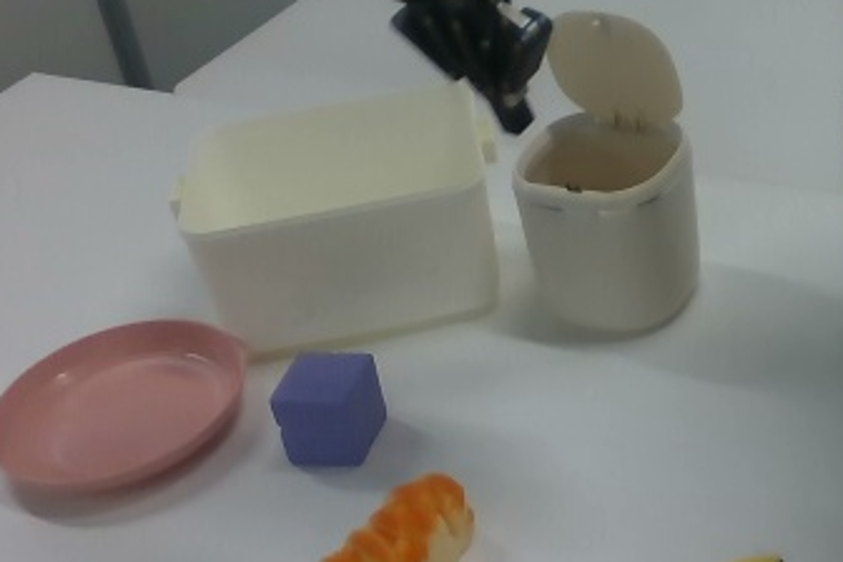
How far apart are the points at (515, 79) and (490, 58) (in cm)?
2.2
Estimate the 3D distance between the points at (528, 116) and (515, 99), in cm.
1.8
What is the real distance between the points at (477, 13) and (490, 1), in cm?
1.4
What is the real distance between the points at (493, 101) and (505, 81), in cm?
3.5
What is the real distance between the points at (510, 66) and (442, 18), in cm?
5.4
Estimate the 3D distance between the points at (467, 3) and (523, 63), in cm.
4.9
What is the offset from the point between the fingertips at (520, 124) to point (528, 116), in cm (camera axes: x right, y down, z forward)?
0.6, -0.4, -1.6
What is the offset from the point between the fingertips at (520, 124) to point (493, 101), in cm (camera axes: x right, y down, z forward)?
-1.6, -1.3, -2.2
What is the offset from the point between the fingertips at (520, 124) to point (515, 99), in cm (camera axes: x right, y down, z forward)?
-0.1, -1.4, -2.8
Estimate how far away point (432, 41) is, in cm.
99.1
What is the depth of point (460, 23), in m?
0.933
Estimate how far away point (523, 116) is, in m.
0.998
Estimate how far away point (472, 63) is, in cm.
96.3
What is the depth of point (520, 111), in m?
0.995
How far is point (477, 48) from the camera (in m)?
0.950
